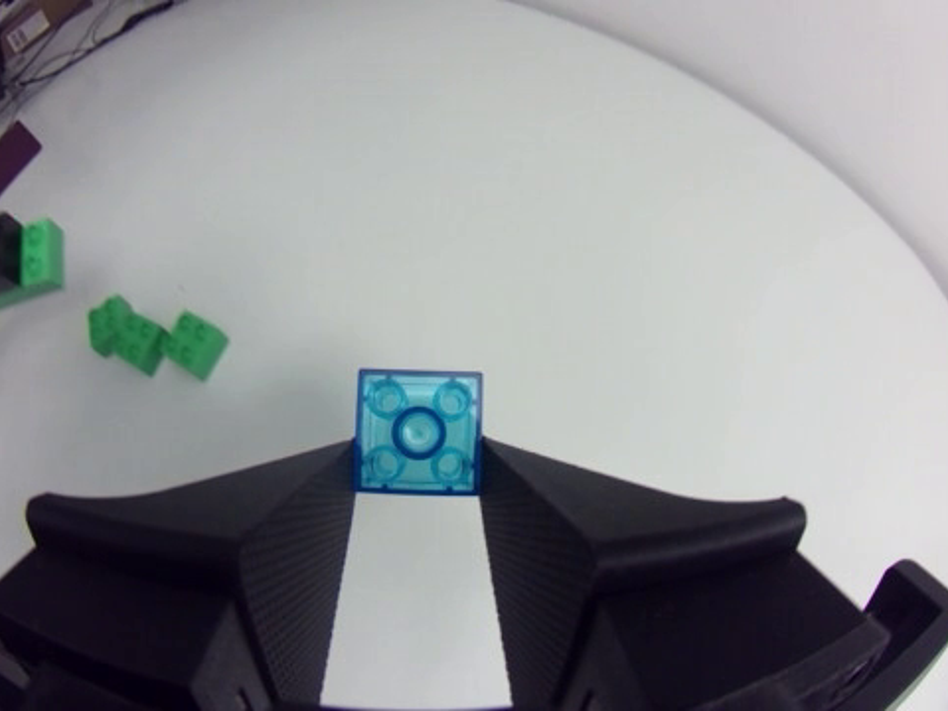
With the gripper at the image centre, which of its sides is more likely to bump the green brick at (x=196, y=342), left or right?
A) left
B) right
A
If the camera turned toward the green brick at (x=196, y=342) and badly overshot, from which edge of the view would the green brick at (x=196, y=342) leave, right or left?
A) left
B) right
B
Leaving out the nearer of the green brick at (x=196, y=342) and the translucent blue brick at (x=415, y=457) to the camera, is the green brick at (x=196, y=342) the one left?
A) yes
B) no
A
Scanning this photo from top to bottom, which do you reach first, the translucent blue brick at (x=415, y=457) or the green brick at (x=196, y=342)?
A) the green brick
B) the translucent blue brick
A
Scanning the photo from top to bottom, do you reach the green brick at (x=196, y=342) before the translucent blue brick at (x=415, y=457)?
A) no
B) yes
B
